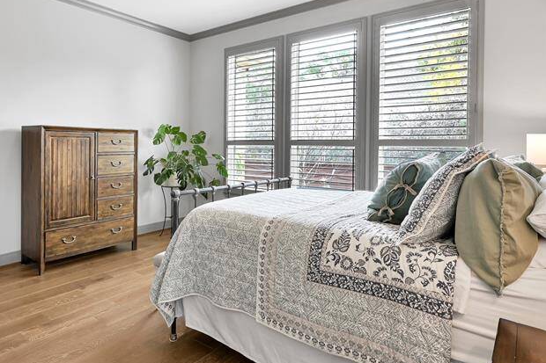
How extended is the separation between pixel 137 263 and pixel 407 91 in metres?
3.07

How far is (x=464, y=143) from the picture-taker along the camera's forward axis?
3.44 m

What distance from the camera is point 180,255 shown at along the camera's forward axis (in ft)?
7.01

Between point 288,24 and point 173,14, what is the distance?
1.40 meters

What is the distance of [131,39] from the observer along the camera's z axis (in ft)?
13.9

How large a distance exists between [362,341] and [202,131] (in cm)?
396

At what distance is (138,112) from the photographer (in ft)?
14.6

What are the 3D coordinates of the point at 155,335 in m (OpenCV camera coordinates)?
(-0.75, 0.96, 2.29)

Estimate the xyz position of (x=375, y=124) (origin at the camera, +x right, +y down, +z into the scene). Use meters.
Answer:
(0.97, -0.59, 3.82)

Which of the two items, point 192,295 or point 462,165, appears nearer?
point 462,165

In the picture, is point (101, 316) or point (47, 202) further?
point (47, 202)

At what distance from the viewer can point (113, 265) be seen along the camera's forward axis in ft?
11.3

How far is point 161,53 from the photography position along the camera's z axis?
4.67m

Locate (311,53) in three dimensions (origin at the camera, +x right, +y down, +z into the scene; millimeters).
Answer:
(396, -1459, 4137)

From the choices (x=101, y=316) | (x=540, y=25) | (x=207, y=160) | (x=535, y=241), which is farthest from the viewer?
(x=207, y=160)

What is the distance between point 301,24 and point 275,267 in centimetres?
323

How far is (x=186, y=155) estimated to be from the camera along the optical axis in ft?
15.1

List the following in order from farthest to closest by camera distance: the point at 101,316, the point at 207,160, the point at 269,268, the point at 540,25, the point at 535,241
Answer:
the point at 207,160 > the point at 540,25 > the point at 101,316 > the point at 269,268 > the point at 535,241

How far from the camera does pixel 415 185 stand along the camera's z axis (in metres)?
1.86

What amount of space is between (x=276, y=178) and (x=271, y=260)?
8.59 feet

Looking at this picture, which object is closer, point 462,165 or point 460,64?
point 462,165

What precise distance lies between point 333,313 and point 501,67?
2.67 m

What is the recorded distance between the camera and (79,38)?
3.63 m
